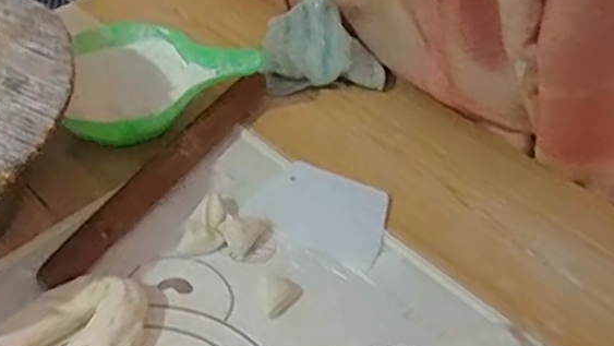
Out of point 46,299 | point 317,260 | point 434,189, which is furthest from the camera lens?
point 434,189

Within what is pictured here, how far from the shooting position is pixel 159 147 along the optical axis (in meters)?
0.611

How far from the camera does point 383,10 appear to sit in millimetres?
704

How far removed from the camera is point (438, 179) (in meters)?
0.623

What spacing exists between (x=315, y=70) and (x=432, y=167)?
0.156m

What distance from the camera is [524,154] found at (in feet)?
2.121

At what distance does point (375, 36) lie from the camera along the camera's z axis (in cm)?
74.4

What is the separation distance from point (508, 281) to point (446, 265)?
0.048 m

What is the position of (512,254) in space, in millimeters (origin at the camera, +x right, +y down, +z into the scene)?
(162, 65, 566)

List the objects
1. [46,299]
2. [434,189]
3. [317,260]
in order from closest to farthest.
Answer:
1. [46,299]
2. [317,260]
3. [434,189]

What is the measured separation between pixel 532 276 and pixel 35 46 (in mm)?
426

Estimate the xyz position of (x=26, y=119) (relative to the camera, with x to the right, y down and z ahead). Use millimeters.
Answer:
(-195, -37, 480)

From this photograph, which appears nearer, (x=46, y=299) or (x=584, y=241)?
(x=46, y=299)

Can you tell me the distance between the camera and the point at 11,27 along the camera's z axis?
1.826 feet

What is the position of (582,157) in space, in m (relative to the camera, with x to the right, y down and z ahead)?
(0.230, -0.013, 0.599)

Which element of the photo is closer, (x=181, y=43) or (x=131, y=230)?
(x=131, y=230)

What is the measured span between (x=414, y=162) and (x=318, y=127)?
98 mm

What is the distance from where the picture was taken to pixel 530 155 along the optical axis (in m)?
0.640

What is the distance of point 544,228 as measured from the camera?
0.588 metres

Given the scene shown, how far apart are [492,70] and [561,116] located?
0.213 feet

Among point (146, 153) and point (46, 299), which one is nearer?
point (46, 299)

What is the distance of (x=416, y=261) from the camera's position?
558 mm

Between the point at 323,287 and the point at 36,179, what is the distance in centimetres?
28.0
